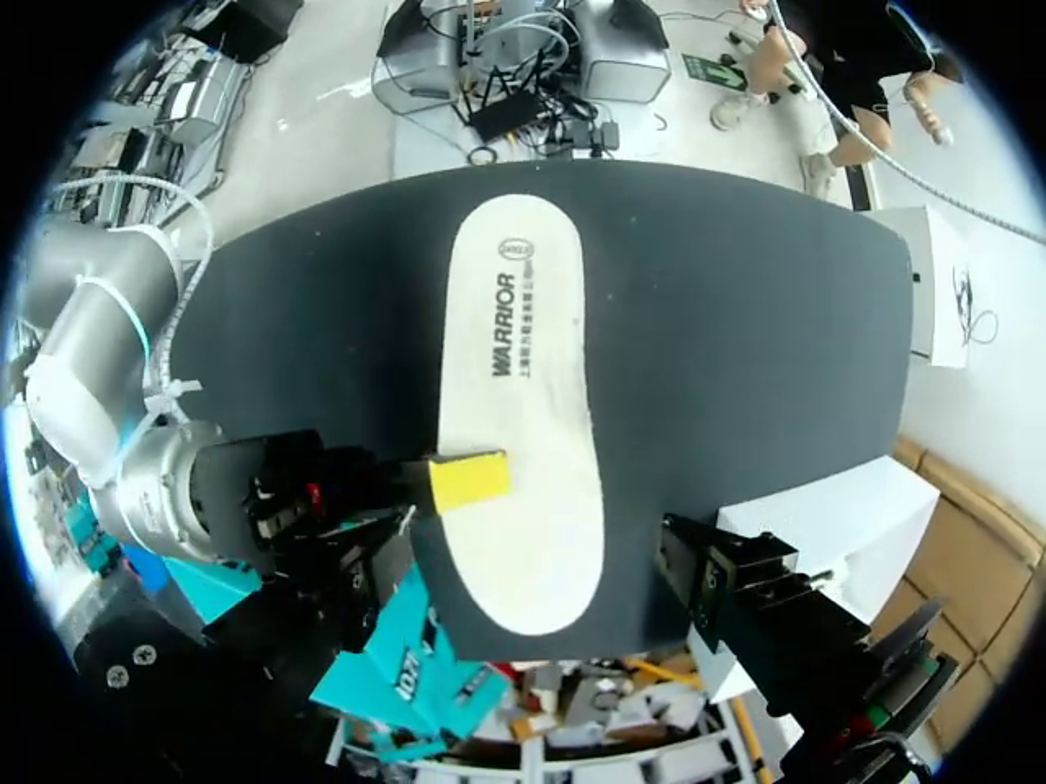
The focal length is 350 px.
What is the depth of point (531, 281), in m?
0.16
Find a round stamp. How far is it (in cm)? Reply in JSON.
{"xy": [518, 249], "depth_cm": 15.9}
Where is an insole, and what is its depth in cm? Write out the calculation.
Position in the image: (531, 441)
Opposite edges: (438, 422), (589, 409)
Span in the image = √((589 - 438)² + (422 - 409)²) = 152 px
True span ≈ 7.4 cm
Depth = focal length · true span / span in the image = 350 · 7.4 / 152 = 17.0 cm
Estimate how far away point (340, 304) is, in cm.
29.6
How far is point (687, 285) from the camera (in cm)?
28.9
